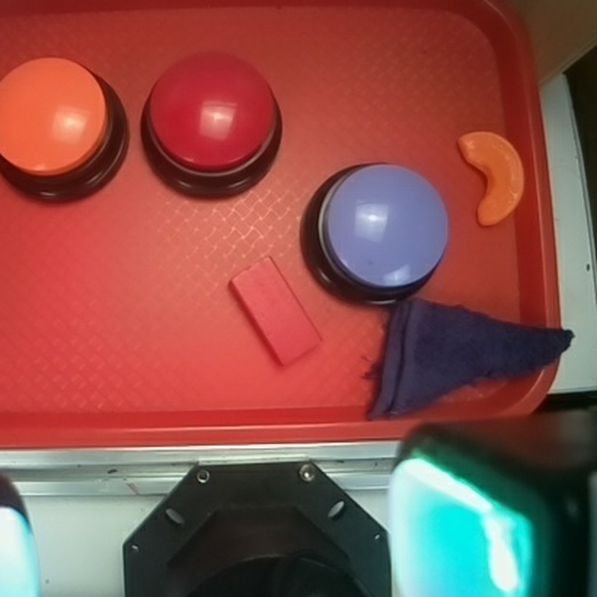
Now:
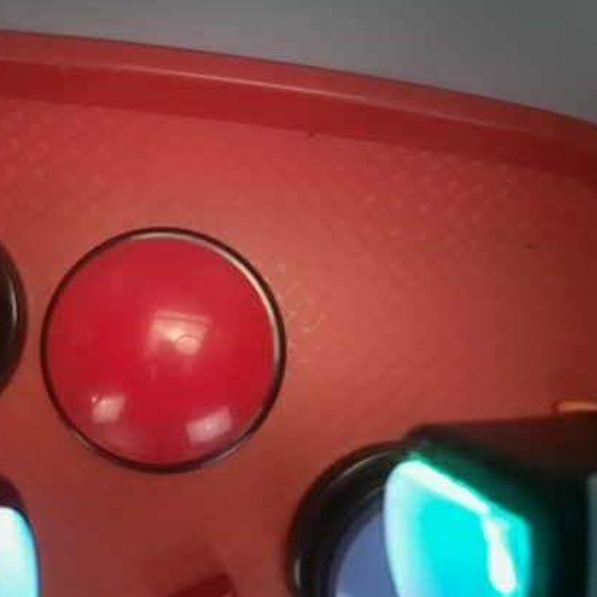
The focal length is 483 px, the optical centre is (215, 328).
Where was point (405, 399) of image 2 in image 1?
[359, 147]
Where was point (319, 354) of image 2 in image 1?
[302, 126]
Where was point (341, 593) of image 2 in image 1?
[331, 229]
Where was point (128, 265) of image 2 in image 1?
[188, 67]
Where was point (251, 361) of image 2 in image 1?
[260, 108]
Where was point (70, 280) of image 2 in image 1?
[157, 82]
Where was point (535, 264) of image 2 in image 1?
[429, 62]
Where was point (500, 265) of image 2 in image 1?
[406, 65]
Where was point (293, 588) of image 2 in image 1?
[308, 264]
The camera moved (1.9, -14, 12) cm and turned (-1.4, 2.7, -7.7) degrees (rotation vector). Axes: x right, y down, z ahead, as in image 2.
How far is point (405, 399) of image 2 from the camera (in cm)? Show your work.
In image 1: (359, 147)
Lens distortion: small
With the camera's turn undone = (359, 147) rotated by (1.4, -2.7, 7.7) degrees = (359, 155)
Shift in y = 155 - 399 = -244 px
Pixels from centre = 155 - 328 = -173 px
Depth = (focal length * move down - pixels from centre * move ahead) / shift = (483 * (-14) - (-173) * 12) / (-244) = (-6762 - (-2076)) / (-244) = -4686 / (-244) = 19.2 cm
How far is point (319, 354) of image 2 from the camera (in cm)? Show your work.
In image 1: (302, 126)
Lens distortion: small
With the camera's turn undone = (302, 126) rotated by (1.4, -2.7, 7.7) degrees = (307, 126)
Shift in y = 126 - 354 = -228 px
Pixels from centre = 126 - 328 = -202 px
Depth = (focal length * move down - pixels from centre * move ahead) / shift = (483 * (-14) - (-202) * 12) / (-228) = (-6762 - (-2424)) / (-228) = -4338 / (-228) = 19.0 cm
